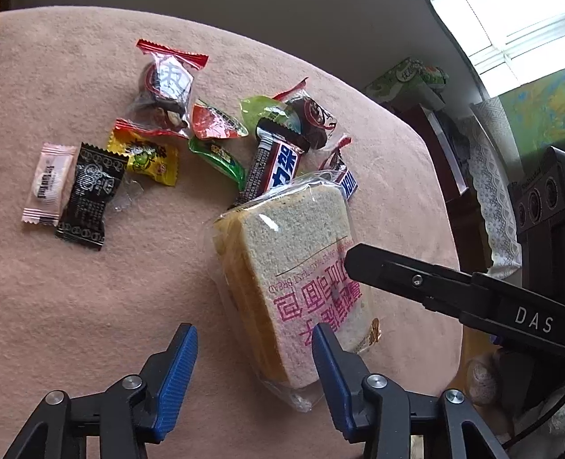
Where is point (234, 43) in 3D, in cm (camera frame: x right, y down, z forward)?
(-4.1, -18.3, 22.0)

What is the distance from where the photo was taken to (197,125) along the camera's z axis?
0.500 feet

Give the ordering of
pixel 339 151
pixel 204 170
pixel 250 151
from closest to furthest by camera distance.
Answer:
1. pixel 204 170
2. pixel 250 151
3. pixel 339 151

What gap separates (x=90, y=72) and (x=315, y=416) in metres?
0.295

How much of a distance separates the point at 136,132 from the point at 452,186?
32.33 inches

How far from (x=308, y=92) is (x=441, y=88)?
76.5 centimetres

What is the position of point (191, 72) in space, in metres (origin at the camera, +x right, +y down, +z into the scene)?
(-0.058, -0.110, 0.158)

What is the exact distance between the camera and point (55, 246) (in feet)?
0.342

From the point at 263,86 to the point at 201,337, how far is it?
20.9 centimetres

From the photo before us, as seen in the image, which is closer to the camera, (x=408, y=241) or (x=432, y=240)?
(x=408, y=241)

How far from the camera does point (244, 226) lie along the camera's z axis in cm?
12.1

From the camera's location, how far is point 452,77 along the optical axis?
74.5cm

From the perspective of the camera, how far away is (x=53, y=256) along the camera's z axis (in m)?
0.102

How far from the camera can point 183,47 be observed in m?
0.185

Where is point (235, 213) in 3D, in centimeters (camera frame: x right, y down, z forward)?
(-2.1, -0.8, 12.5)

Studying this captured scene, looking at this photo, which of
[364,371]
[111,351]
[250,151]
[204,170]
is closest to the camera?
[364,371]

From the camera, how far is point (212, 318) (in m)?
0.144

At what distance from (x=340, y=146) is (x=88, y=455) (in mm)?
293

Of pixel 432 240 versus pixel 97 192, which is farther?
pixel 432 240

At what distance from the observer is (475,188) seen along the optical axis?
979mm

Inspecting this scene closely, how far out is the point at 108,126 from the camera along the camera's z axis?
136 mm

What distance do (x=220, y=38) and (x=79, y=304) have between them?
0.252 metres

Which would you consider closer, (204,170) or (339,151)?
(204,170)
